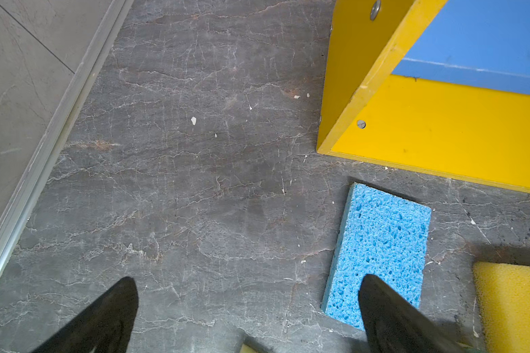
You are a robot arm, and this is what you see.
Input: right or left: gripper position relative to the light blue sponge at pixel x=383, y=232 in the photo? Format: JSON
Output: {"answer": "left"}
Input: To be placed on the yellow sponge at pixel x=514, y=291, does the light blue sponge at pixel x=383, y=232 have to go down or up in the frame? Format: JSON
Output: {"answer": "down"}
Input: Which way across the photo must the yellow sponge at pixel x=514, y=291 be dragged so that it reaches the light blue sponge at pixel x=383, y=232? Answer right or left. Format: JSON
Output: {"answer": "left"}
